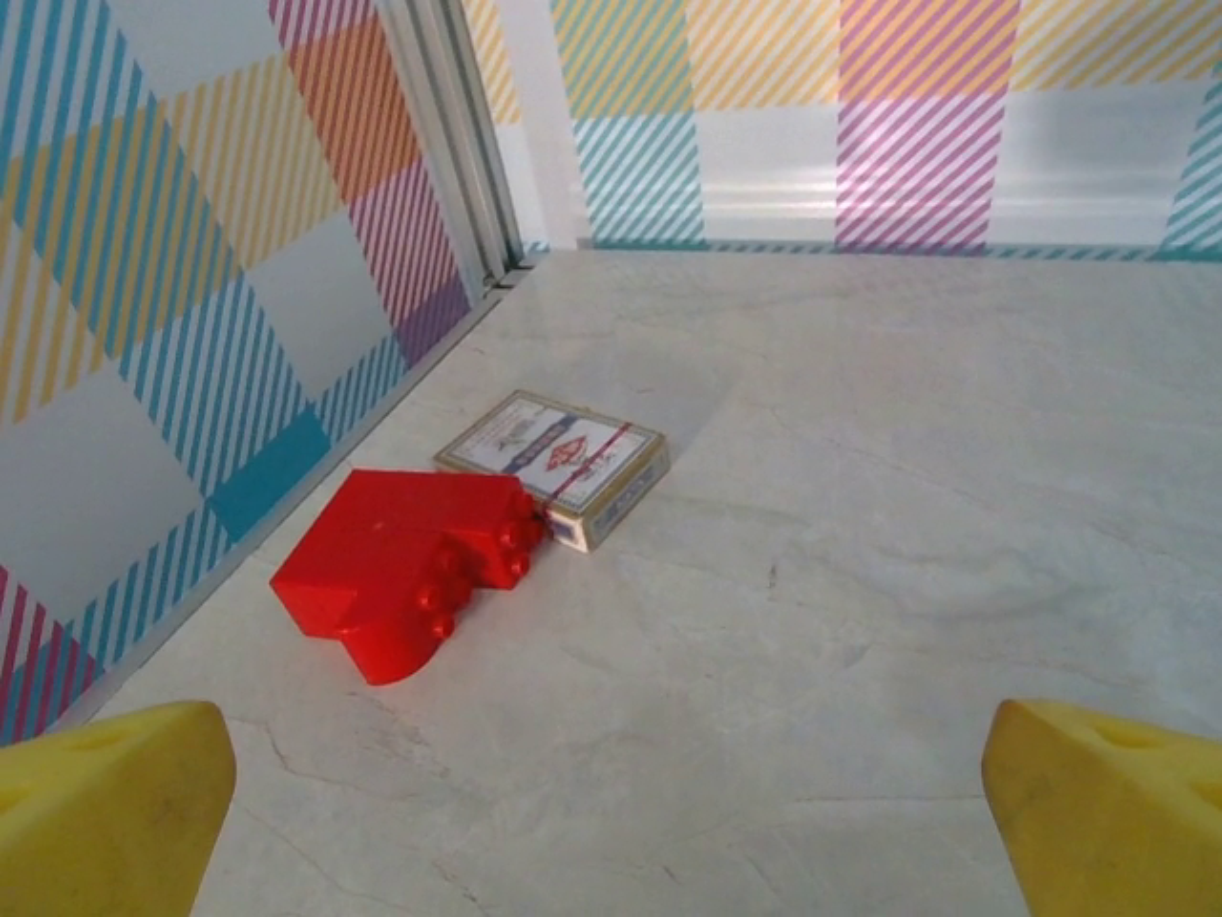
With the gripper opened to 200 mm, will the red heart-shaped block fit between the fingers? Return JSON. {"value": true}
Checking: how far is the red heart-shaped block at (401, 575) from the card pack at (558, 459), in millimetres? Return JSON. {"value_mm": 85}
